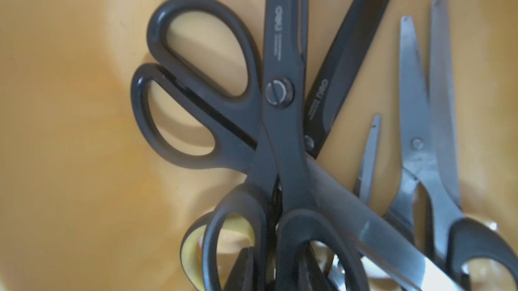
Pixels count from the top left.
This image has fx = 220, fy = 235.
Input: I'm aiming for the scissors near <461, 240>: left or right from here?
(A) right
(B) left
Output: A
